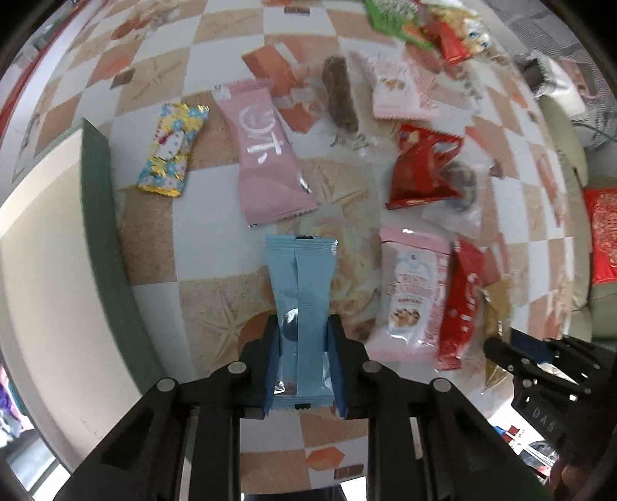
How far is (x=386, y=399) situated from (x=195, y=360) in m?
0.116

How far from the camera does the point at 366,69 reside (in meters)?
0.129

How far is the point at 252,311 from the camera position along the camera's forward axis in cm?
13.2

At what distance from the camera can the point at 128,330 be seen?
0.101m

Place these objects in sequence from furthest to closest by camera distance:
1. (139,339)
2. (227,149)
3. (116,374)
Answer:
1. (227,149)
2. (139,339)
3. (116,374)

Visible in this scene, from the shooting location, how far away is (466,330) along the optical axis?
140 mm

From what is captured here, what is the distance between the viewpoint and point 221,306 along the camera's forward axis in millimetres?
130

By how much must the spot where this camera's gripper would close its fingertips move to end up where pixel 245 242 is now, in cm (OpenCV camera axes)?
(-3.3, -4.6, 0.1)

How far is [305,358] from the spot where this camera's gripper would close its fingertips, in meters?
0.027

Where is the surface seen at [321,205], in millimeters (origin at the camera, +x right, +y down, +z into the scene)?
(11, -34, 136)

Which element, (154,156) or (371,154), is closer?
(154,156)

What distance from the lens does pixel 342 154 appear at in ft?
0.451

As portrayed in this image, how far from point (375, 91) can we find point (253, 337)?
0.590ft

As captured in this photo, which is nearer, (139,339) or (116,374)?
(116,374)

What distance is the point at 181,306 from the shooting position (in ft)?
0.415

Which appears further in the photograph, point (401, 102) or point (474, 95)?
point (474, 95)

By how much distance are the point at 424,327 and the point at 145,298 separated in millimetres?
178

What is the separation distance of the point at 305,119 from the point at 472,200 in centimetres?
12.6

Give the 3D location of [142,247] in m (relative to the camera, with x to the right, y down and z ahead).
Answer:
(-0.100, -0.009, 0.123)

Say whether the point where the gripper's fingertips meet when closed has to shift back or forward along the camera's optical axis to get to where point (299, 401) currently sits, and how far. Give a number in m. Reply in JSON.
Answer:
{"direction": "back", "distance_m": 0.022}

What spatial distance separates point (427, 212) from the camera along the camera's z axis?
0.476ft

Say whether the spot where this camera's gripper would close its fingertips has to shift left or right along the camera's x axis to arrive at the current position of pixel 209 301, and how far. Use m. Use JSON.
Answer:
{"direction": "left", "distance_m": 0.055}

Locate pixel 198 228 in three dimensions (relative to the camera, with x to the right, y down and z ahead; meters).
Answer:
(-0.061, -0.020, 0.128)

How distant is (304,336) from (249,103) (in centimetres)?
14.7

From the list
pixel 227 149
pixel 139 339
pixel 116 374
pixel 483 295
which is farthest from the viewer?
pixel 483 295

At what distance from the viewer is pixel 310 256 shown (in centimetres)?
10.5
